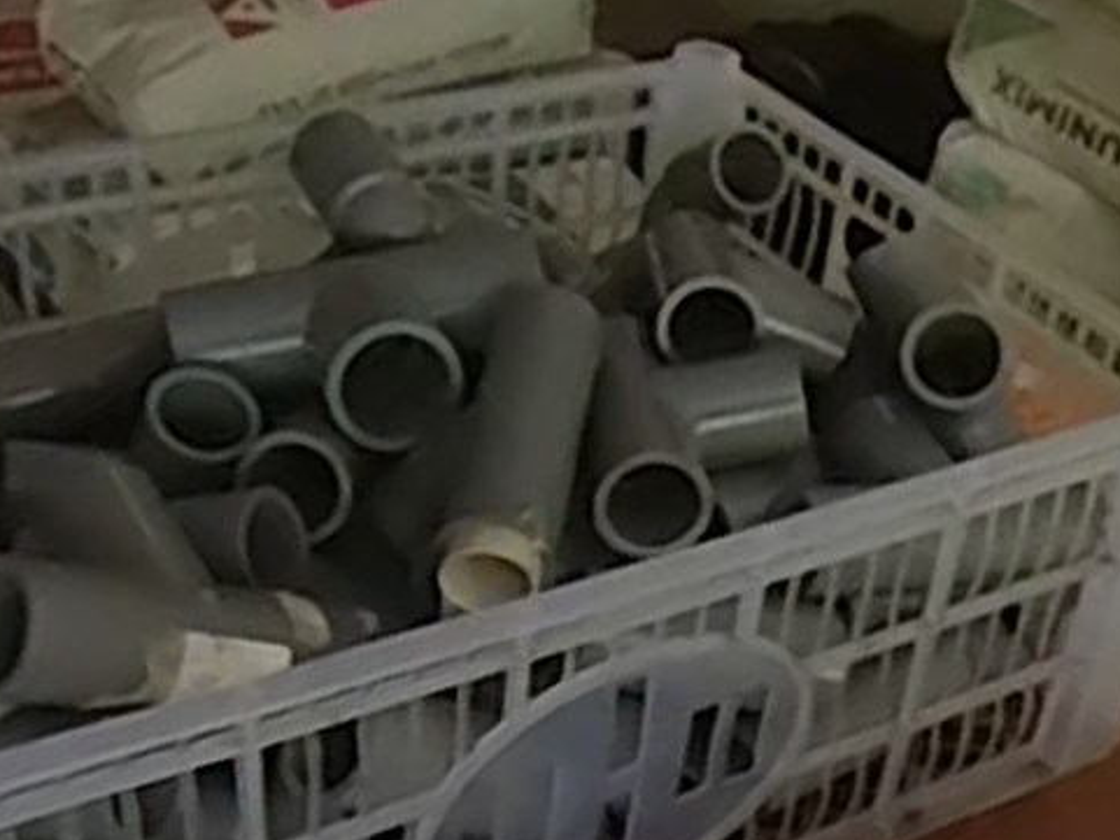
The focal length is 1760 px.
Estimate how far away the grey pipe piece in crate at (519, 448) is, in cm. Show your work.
Edge pixels: (560, 286), (481, 611)
True size ~ 9.4 cm
Size in the image = sqrt((560 - 481)**2 + (611 - 286)**2) = 334 px
Depth = focal length * true size / size in the image = 1760 * 9.4 / 334 = 49.5 cm
